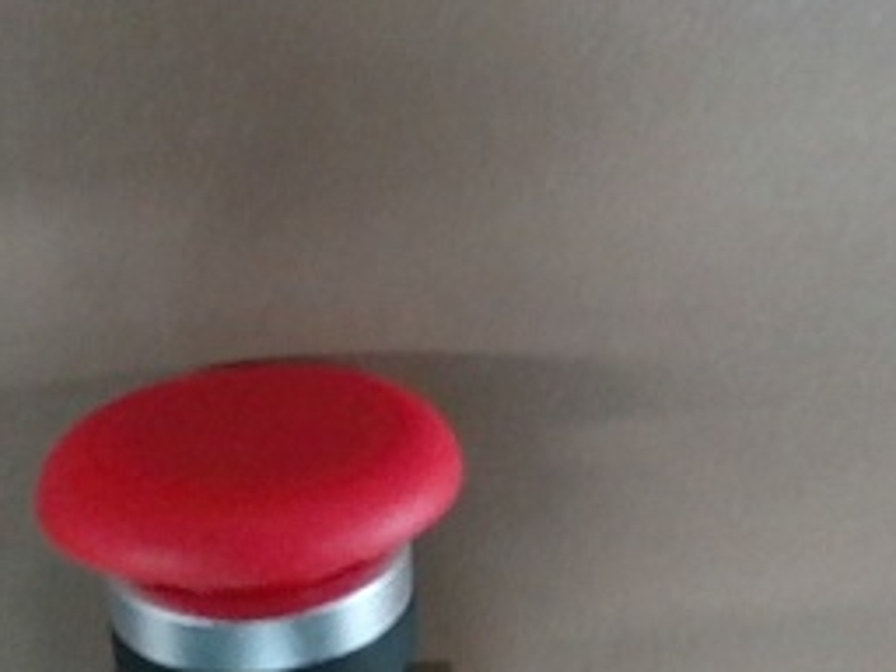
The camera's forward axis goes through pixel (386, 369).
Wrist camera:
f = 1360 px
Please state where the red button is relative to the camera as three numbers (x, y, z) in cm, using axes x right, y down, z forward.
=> (-1.2, 1.0, 11.9)
